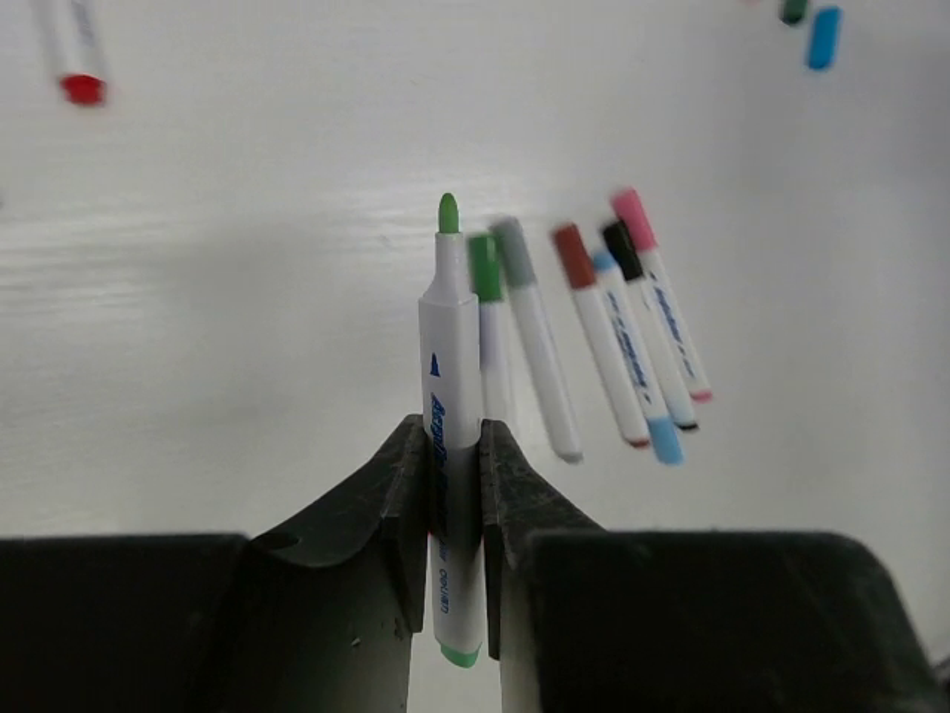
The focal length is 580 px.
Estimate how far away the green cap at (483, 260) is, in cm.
25.6
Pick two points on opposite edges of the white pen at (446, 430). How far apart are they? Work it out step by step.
Real size ≈ 1.1 cm
Endpoints: (426, 431), (479, 429)
Size in the image = √((479 - 426)² + (431 - 429)²) = 53 px
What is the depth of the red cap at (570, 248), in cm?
28.1
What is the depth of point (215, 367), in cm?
22.3
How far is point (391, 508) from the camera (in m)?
0.09
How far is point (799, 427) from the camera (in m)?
0.36
